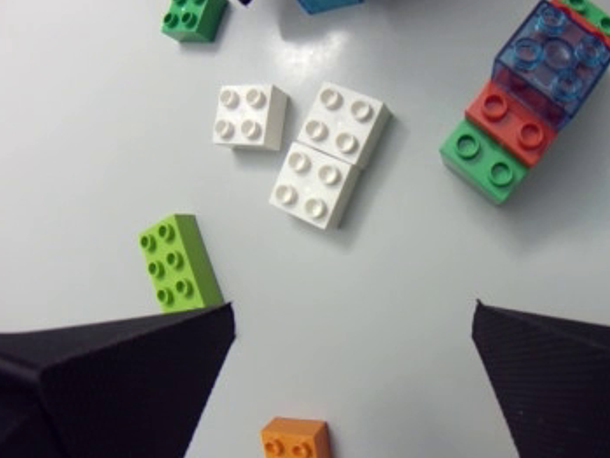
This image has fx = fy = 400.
[request] Give an estimate of the distance between the surface at x=418, y=14 and the surface at x=478, y=275. Measure in inches. No need to be exact.
[reply] 5
[request] Depth-wise, which is further back, the surface at x=60, y=4 or the surface at x=151, y=231?
[reply] surface at x=60, y=4
[request] Length of the straight line joining the surface at x=151, y=231 and the surface at x=60, y=4 in inches? No need to be exact.
[reply] 12
[request] How far would I have to move to get from the surface at x=247, y=434 to the surface at x=392, y=215 in a straight line in inches? No need to be exact.
[reply] 6
[request] Please tell me the depth of the surface at x=247, y=434 as seen from the camera. Measure in inches. No need to be exact.
[reply] 9
[request] Tell me the distance between the camera and the surface at x=418, y=14. Measure in inches. No need to be exact.
[reply] 7
[request] I want to know how far the surface at x=392, y=215 is from the camera. Measure in inches. No need to be exact.
[reply] 7
